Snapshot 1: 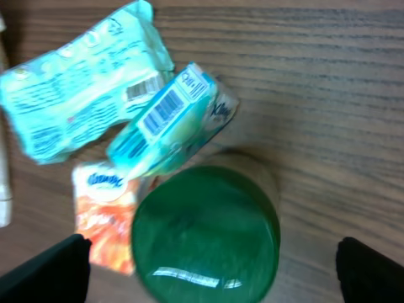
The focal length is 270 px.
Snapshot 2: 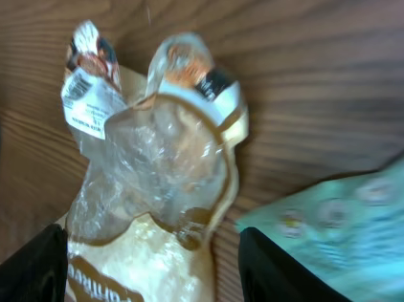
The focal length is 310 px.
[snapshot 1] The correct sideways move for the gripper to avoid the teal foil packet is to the right.
